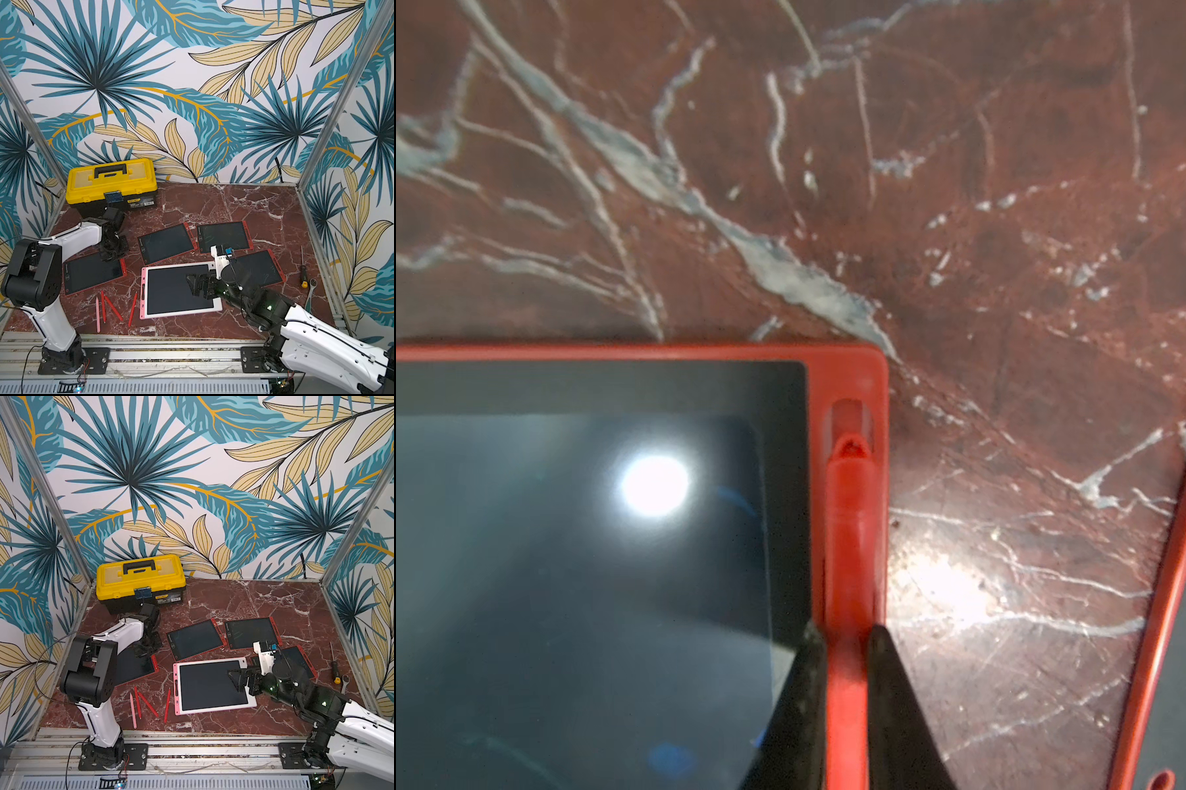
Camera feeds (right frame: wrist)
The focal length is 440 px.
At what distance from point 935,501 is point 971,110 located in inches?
2.73

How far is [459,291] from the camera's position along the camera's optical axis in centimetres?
8.4

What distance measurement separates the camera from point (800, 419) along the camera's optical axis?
0.084 meters

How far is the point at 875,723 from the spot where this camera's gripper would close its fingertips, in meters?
0.027

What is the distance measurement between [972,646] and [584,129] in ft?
0.416

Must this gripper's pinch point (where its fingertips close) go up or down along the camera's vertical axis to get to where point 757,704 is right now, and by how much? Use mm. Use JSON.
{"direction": "down", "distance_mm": 18}

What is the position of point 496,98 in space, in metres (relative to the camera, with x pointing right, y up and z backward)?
(-0.045, 0.043, -0.075)

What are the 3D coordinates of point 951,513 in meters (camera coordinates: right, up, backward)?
(0.035, -0.024, -0.092)

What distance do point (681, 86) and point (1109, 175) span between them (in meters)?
0.074

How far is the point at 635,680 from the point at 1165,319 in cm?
13.3

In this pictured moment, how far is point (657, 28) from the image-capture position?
0.070 meters

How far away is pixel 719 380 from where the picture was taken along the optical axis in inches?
3.25

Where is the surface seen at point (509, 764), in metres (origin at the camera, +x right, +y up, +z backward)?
(-0.066, -0.082, -0.114)

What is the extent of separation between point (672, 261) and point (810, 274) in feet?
0.079

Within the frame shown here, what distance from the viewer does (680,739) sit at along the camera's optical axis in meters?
0.110

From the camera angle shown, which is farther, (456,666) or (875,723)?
(456,666)

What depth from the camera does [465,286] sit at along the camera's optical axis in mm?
84

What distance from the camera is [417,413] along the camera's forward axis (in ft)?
0.290

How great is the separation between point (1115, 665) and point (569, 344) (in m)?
0.142

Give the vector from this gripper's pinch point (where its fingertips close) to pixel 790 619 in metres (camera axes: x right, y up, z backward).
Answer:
(-0.012, 0.004, -0.003)

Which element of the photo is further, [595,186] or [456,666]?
[456,666]

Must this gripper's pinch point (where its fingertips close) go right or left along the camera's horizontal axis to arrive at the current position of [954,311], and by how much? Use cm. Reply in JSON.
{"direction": "right", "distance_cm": 1.9}

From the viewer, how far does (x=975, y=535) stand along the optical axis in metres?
0.093

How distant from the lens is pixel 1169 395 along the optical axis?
8.2 cm

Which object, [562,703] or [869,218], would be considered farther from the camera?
[562,703]
